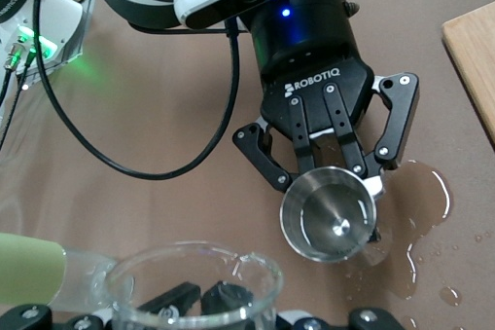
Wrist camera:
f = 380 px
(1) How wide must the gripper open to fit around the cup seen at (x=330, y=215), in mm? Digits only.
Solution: 53
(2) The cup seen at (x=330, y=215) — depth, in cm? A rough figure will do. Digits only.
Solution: 21
